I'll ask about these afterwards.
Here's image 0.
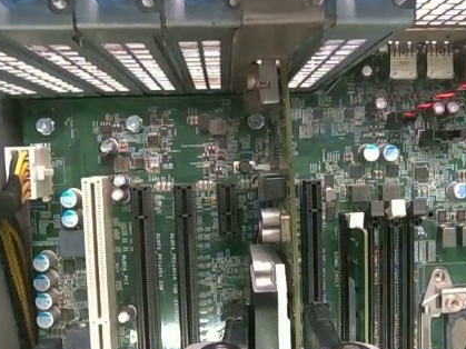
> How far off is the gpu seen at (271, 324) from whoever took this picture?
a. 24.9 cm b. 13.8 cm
b.
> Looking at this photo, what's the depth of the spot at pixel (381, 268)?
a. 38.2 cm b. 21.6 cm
b.
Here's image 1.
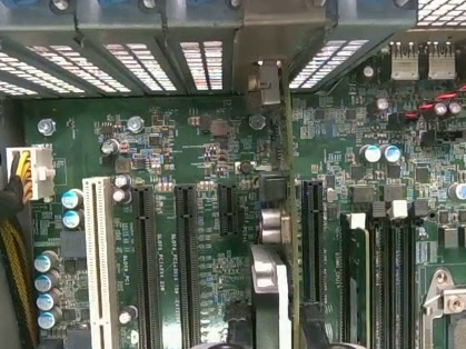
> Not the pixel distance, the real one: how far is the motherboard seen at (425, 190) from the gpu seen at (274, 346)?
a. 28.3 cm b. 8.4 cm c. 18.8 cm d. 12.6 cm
d.
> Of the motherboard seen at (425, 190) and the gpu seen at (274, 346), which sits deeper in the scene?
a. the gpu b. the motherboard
b.
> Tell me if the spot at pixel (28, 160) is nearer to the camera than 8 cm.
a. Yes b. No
b.
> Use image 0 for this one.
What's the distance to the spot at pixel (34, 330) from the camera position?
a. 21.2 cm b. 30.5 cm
a.
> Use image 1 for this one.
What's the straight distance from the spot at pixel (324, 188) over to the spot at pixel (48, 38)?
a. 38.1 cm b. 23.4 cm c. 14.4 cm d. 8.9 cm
c.
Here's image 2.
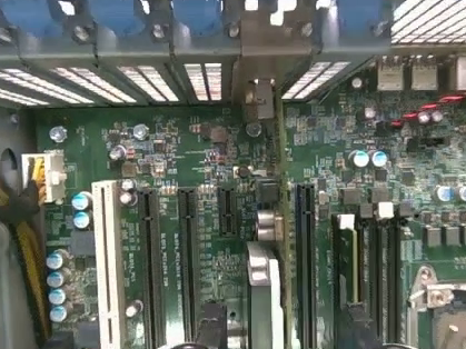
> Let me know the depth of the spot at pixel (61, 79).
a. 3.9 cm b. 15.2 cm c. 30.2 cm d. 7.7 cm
b.
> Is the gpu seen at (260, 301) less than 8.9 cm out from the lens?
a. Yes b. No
b.
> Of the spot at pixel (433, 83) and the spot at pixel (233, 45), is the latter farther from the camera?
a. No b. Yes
a.
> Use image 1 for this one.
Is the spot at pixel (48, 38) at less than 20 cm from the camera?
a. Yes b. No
a.
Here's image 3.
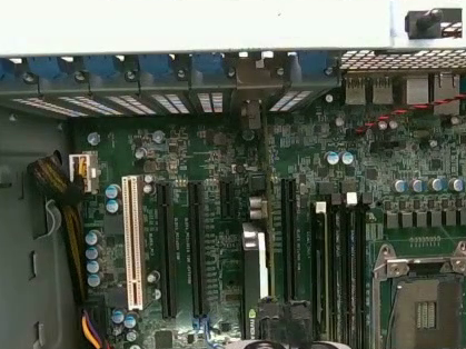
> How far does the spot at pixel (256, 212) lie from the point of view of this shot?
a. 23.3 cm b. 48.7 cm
a.
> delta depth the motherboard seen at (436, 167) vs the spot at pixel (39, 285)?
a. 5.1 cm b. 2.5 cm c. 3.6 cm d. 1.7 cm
a.
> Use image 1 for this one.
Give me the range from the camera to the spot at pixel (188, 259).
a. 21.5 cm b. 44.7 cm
a.
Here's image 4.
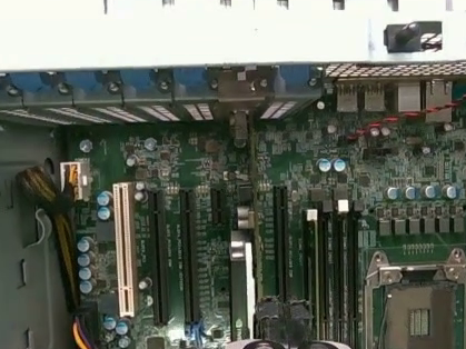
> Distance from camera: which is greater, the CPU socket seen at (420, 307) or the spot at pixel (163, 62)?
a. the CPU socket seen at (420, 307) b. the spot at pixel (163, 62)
a.
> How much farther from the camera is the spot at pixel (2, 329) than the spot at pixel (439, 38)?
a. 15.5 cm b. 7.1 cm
b.
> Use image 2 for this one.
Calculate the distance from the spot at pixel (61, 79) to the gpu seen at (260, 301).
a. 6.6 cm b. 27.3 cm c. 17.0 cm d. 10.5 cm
d.
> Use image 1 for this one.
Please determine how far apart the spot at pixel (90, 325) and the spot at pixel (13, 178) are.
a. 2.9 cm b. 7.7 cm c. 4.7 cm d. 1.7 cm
b.
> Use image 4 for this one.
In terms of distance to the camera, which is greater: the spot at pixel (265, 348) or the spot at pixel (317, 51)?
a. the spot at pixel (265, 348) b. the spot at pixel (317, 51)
b.
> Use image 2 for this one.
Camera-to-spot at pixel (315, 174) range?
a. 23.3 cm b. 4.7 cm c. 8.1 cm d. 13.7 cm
a.
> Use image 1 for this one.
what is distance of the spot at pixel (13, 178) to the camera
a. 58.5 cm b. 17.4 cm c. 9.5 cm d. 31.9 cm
b.
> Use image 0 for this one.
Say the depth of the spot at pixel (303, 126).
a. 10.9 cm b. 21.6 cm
b.
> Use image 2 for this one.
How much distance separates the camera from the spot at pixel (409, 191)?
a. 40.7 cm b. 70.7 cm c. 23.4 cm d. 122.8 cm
c.
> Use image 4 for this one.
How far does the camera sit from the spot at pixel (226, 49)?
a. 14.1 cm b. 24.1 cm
a.
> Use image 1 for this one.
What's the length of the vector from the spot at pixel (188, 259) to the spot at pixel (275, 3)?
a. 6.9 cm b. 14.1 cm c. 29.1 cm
b.
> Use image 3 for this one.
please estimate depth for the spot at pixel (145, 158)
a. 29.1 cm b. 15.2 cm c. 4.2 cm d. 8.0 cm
a.
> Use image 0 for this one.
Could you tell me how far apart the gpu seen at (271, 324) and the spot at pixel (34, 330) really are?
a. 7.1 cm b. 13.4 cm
b.
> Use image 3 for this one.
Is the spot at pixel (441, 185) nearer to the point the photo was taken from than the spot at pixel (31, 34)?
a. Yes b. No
b.
